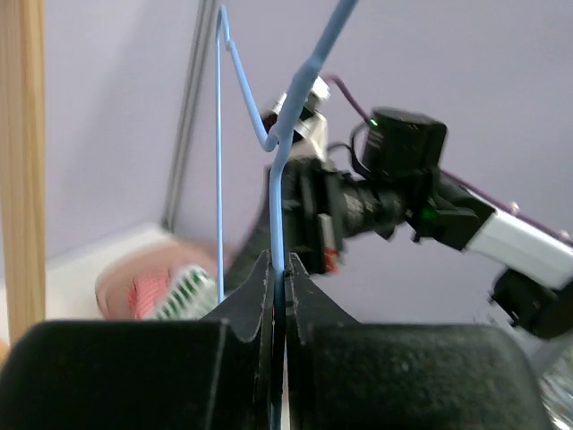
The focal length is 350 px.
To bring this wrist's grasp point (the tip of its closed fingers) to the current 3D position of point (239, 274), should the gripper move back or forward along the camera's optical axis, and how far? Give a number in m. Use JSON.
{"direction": "forward", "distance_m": 0.131}

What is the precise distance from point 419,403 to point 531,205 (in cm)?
83.7

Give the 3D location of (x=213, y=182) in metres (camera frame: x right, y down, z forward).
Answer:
(-0.214, -0.103, 1.005)

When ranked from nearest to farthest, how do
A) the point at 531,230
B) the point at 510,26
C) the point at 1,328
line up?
the point at 531,230, the point at 1,328, the point at 510,26

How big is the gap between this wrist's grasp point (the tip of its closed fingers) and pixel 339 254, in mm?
149

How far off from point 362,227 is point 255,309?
246 millimetres

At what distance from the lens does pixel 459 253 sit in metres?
0.781

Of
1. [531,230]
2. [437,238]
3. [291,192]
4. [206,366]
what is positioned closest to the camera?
[206,366]

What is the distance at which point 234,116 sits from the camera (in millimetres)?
915

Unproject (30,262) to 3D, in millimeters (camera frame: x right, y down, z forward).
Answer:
(-278, 48, 373)

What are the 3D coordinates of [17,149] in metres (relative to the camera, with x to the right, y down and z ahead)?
(-0.251, -0.064, 0.320)

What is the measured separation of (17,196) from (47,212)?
0.441 m

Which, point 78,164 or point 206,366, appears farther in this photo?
point 78,164

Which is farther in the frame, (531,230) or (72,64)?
(72,64)

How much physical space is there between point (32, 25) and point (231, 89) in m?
0.649

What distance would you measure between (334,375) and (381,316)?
93.3cm

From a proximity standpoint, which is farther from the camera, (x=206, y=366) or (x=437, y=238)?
(x=437, y=238)

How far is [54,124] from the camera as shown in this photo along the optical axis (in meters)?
0.647

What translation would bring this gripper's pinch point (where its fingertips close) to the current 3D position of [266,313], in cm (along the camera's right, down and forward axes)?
(-0.3, 0.5, -6.2)

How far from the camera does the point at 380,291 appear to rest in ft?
2.893

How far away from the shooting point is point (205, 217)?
1.055 meters

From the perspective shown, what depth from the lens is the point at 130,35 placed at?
70.4 cm

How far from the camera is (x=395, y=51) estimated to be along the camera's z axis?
73.1 cm

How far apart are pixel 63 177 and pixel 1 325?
29.5cm

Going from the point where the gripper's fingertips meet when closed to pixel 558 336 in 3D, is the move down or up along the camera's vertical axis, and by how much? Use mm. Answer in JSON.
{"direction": "down", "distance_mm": 131}

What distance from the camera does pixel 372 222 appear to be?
0.326 metres

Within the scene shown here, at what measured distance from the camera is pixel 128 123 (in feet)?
2.632
